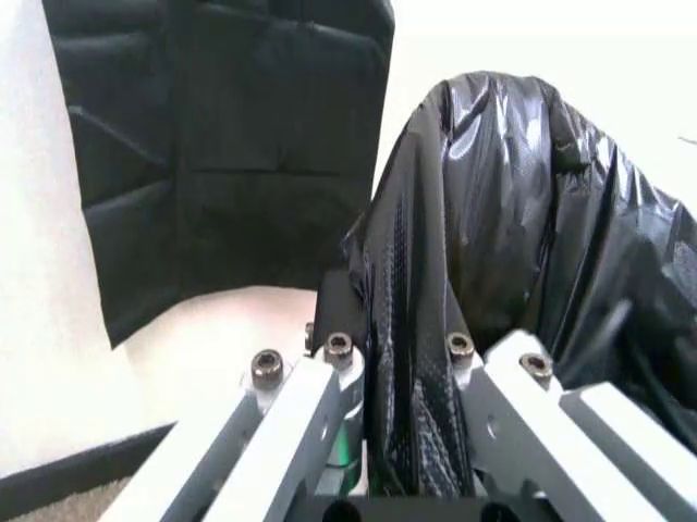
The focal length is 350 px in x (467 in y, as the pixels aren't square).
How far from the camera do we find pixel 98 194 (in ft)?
0.98

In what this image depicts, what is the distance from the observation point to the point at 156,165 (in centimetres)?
32.1

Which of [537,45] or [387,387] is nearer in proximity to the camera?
[387,387]

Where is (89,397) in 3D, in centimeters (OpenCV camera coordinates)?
(-30.6, 12.0, 41.6)

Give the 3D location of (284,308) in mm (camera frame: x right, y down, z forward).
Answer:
(-87, 47, 496)

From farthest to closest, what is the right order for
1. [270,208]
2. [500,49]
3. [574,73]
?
[574,73] > [500,49] > [270,208]

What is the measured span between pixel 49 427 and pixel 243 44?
0.40 metres

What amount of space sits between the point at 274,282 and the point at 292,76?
0.625 feet

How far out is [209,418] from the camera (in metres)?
0.07

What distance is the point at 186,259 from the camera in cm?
38.2

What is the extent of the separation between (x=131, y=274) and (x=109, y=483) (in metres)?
0.27

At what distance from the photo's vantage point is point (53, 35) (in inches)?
9.62

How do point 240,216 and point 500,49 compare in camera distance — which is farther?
point 500,49

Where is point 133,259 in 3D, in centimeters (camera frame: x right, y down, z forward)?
(-20.7, -0.3, 33.9)

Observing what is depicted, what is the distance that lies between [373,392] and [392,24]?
0.35m

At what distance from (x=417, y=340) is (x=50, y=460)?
525mm

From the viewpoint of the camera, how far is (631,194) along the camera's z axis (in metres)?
0.17

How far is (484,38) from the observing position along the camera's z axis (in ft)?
1.57

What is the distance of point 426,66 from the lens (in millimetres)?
453

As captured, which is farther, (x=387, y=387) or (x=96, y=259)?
(x=96, y=259)

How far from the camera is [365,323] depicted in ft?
0.35

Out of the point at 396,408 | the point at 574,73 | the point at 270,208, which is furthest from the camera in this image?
the point at 574,73
